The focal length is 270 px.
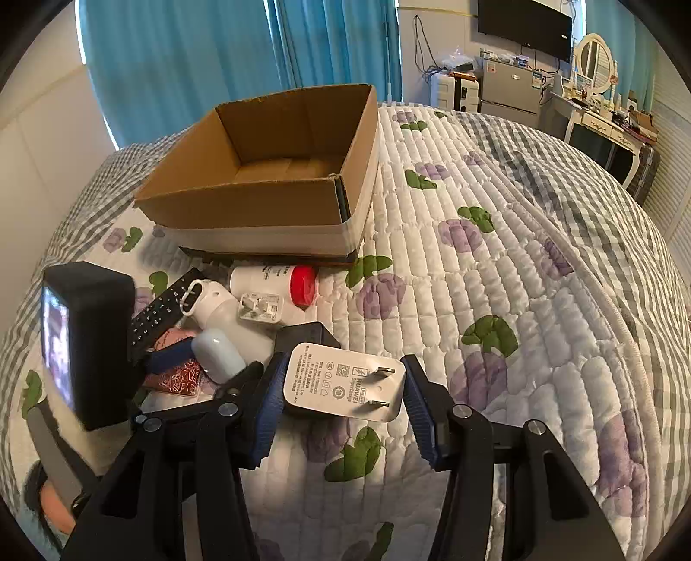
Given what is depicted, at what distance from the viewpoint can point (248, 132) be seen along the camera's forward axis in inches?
11.77

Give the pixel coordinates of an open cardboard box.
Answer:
(277, 173)

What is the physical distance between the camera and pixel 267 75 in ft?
4.59

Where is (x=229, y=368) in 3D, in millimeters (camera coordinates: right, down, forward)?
(-89, 60, 182)

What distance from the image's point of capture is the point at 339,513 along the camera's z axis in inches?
5.15

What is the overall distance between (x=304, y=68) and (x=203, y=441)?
2.37 meters

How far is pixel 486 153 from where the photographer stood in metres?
0.32

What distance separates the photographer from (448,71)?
3.647 feet

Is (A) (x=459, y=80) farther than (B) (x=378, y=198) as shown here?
Yes

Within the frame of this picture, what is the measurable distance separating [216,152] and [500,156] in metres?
0.40

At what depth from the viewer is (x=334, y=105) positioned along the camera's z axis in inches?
10.10

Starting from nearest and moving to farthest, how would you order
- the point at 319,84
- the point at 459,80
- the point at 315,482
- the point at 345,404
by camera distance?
the point at 345,404, the point at 315,482, the point at 459,80, the point at 319,84

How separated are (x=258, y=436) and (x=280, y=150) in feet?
1.18

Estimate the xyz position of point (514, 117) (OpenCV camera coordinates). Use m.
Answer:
(1.051, -1.080, 1.148)

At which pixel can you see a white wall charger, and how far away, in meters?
(343, 382), 0.101 meters

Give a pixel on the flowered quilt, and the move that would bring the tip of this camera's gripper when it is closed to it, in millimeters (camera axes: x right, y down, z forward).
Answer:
(497,276), offset (113, -46, 49)

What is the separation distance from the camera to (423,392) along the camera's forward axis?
8.4 cm

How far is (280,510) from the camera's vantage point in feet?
0.44

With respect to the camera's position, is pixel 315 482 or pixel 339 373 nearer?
pixel 339 373

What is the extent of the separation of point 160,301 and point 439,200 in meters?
0.31
